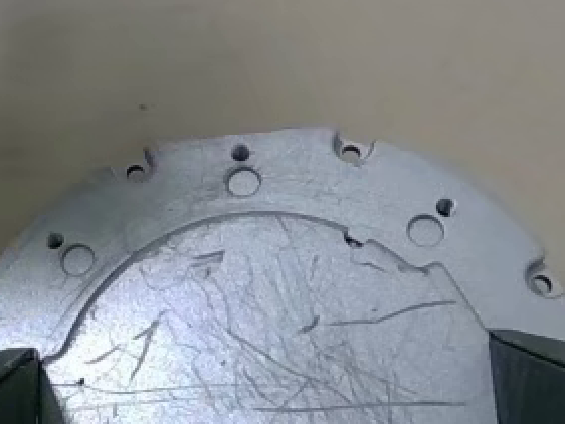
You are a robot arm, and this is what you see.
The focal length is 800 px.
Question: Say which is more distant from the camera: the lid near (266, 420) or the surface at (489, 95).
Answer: The surface at (489, 95).

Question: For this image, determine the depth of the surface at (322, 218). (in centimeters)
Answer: 11.0 cm.

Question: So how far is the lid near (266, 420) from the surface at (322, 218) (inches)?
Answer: 1.1 in.

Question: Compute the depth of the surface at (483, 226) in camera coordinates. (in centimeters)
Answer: 11.1 cm.

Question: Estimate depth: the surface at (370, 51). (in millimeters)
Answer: 164 mm.

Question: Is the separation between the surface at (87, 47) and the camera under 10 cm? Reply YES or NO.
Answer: NO.

